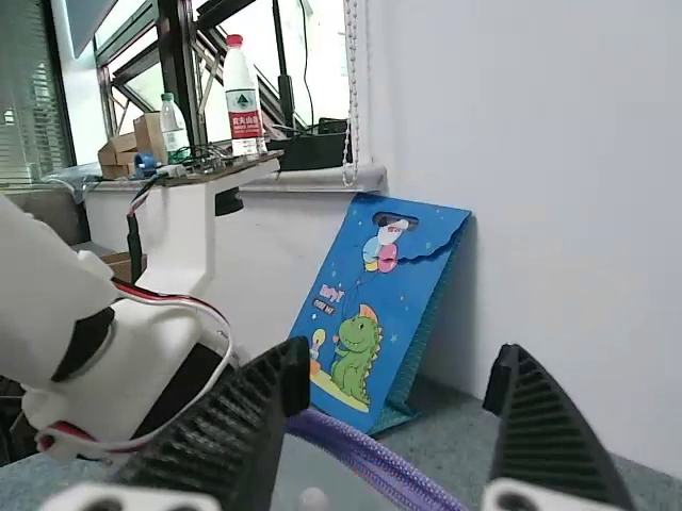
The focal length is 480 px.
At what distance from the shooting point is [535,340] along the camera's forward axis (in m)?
0.486

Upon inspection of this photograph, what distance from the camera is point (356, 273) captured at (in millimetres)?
592

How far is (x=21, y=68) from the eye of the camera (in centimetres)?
209.3

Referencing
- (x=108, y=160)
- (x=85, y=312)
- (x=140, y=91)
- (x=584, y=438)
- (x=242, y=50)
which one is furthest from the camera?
(x=140, y=91)

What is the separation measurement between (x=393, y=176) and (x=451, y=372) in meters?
0.251

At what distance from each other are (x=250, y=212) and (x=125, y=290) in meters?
0.788

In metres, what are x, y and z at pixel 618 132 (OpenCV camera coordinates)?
(0.221, -0.102, 0.399)

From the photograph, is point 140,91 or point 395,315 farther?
point 140,91

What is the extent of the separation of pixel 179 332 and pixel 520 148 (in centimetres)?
40.7

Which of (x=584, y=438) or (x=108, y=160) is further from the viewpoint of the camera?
(x=108, y=160)

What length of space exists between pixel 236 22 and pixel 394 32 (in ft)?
2.759

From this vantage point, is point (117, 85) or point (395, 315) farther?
point (117, 85)

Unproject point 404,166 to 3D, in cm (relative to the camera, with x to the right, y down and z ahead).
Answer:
(6.5, -11.0, 59.0)

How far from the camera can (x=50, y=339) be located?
127mm

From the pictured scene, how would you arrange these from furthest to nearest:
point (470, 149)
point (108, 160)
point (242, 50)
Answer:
point (108, 160) → point (242, 50) → point (470, 149)

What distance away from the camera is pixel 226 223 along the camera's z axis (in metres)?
1.011

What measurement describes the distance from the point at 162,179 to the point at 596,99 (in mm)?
379

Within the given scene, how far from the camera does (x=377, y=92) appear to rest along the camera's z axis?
60.9cm

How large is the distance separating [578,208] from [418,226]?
0.566 ft

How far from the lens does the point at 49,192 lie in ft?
6.572

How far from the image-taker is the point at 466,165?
0.519 m

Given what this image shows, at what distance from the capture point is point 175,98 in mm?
1453

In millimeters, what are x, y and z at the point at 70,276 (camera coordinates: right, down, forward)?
(-75, 5, 128)
